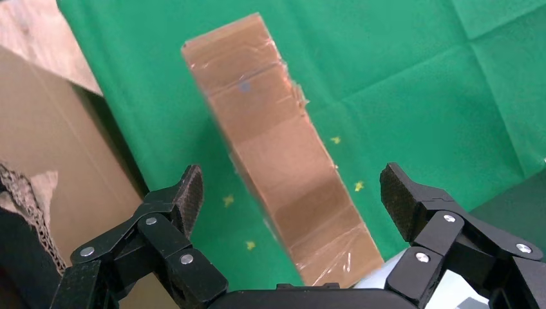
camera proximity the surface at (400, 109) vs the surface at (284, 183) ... The surface at (284, 183)
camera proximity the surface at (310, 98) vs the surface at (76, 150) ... The surface at (76, 150)
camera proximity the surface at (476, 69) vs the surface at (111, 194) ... The surface at (111, 194)
